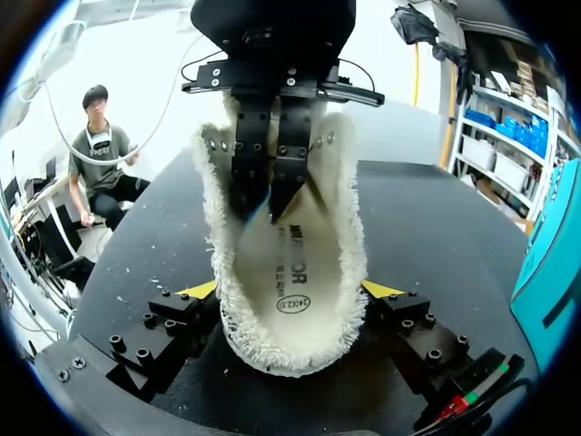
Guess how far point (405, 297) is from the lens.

2.8 inches

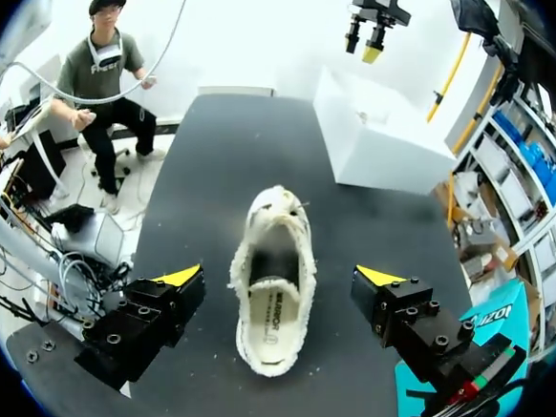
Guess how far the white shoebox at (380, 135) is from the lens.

12.1 inches

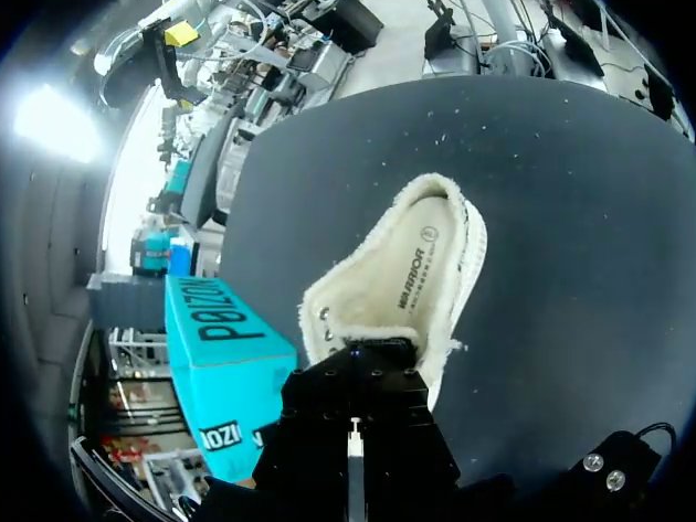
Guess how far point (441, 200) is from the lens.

6.3 inches

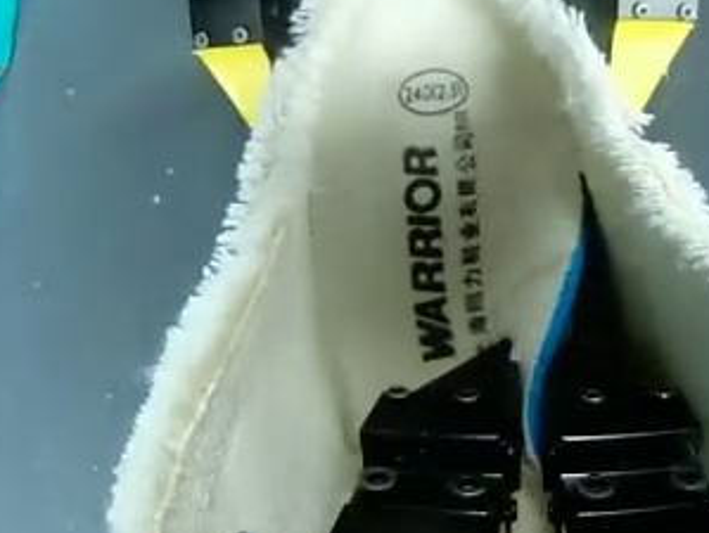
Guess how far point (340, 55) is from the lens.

3.9 inches

